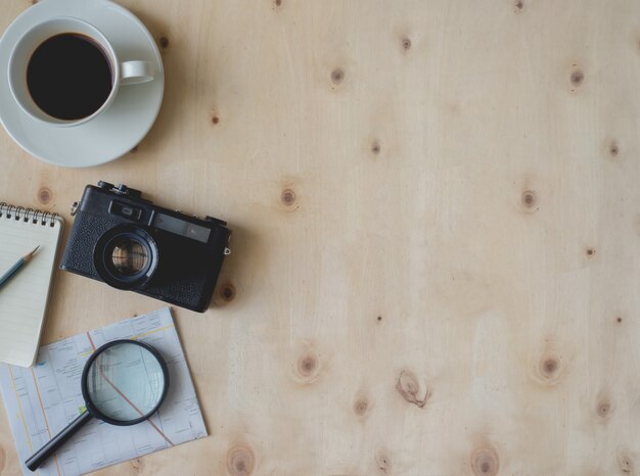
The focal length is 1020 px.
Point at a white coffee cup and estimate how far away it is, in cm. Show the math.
Position in the image: (70, 28)
Opposite edges: (9, 65), (154, 68)
Size in pixels = sqrt((154 - 9)^2 + (68 - 65)^2) = 145 px
True size: about 12.3 cm
Distance from the camera = focal length * true size / size in pixels = 1020 * 12.3 / 145 = 86.5 cm
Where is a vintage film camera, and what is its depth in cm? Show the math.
Position in the image: (146, 247)
Opposite edges: (75, 223), (218, 272)
Size in pixels = sqrt((218 - 75)^2 + (272 - 223)^2) = 151 px
True size: about 13.2 cm
Distance from the camera = focal length * true size / size in pixels = 1020 * 13.2 / 151 = 89.2 cm
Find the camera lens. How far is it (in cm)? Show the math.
Position in the image: (126, 256)
Opposite edges: (100, 277), (151, 236)
Size in pixels = sqrt((151 - 100)^2 + (277 - 236)^2) = 65 px
True size: about 5.6 cm
Distance from the camera = focal length * true size / size in pixels = 1020 * 5.6 / 65 = 87.9 cm
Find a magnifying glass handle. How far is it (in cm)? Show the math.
Position in the image: (57, 441)
Opposite edges: (27, 467), (89, 413)
Size in pixels = sqrt((89 - 27)^2 + (467 - 413)^2) = 82 px
True size: about 7.4 cm
Distance from the camera = focal length * true size / size in pixels = 1020 * 7.4 / 82 = 92.0 cm
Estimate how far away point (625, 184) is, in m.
0.953
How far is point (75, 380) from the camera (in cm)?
92.7
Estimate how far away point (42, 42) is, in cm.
87.1
